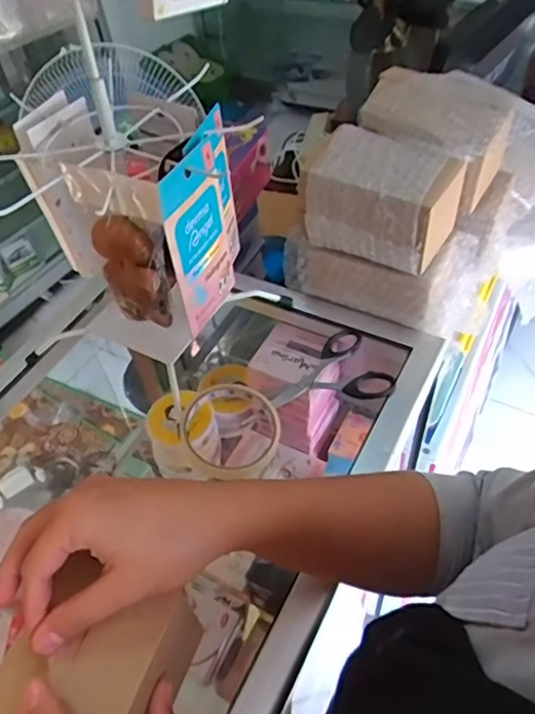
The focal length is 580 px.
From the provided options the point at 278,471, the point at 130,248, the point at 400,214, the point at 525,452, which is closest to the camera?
the point at 130,248

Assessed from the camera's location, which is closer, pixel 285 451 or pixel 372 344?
pixel 372 344

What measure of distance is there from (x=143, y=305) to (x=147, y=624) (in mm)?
229

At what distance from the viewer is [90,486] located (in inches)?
13.51

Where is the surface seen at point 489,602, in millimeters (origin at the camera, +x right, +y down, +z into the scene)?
(112, 124, 295)

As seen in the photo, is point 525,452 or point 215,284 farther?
point 525,452

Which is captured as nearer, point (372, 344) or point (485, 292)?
point (372, 344)

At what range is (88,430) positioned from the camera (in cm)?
175.5

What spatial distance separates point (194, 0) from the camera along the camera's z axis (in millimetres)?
367

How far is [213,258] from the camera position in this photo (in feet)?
1.582

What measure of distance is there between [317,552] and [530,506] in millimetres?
139

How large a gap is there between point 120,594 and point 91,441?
4.853 ft

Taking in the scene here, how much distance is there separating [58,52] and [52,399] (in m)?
1.033

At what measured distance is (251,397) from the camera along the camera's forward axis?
533 millimetres

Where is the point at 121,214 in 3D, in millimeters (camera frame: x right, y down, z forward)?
(-105, -103, 417)

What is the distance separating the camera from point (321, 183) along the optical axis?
527mm

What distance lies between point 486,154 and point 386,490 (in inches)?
11.91

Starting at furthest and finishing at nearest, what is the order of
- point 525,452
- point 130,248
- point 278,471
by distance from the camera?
point 525,452
point 278,471
point 130,248

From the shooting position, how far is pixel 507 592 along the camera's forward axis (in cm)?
29.2

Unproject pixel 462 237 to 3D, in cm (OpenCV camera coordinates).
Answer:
(19.3, -11.8, 57.2)

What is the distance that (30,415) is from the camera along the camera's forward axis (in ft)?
5.917

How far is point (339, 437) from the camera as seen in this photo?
0.710 metres

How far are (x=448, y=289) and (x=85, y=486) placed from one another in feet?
1.199
